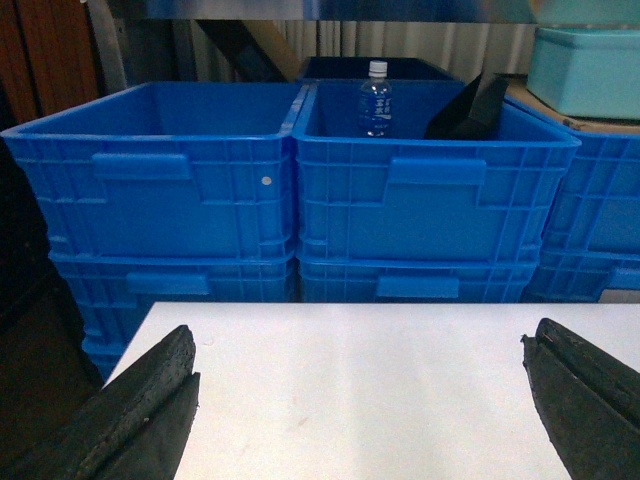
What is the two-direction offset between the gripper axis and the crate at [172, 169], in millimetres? 174mm left, then 75mm down
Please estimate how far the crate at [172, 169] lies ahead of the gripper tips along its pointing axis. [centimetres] 34.0cm
